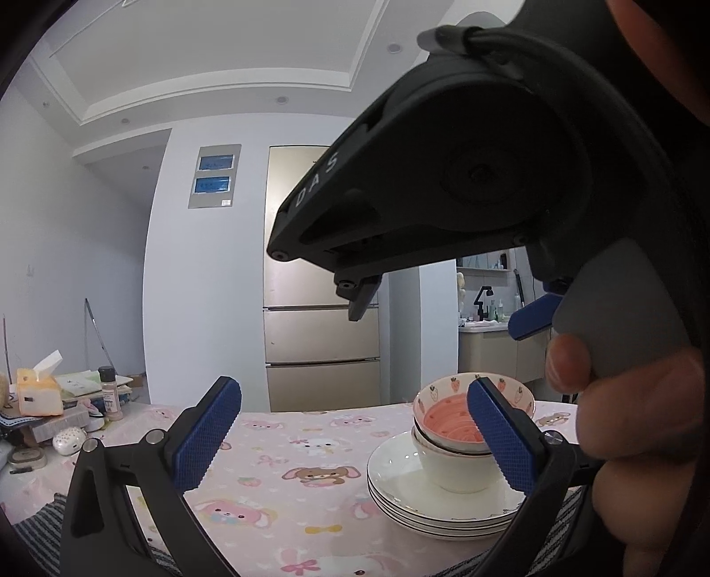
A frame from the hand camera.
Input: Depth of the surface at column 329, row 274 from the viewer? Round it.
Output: 1.2m
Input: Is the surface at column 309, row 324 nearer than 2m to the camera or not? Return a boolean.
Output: True
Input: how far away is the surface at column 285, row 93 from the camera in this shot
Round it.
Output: 1.5m
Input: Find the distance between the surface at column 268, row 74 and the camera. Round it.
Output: 1.4m
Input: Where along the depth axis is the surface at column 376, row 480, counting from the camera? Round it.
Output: 0.2m
